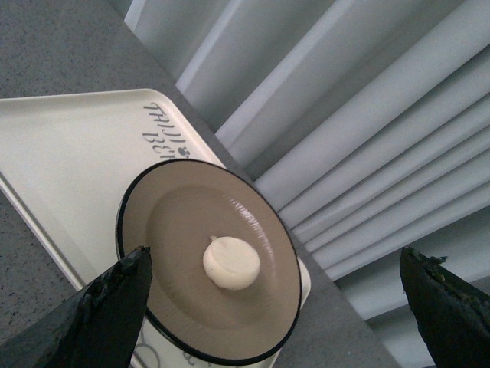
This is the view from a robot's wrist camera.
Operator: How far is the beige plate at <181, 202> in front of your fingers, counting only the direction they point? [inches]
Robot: 8.2
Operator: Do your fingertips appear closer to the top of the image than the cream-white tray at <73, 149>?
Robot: no
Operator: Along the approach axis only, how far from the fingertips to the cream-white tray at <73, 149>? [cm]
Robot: 23.0
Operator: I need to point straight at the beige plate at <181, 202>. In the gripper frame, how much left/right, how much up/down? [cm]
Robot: left: 7.9, then down: 11.3
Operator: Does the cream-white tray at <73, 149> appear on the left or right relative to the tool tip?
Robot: left
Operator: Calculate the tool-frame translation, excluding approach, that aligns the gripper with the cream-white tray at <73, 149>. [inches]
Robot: left: 7.7, then down: 2.4
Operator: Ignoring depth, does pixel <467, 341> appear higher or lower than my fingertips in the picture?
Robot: lower
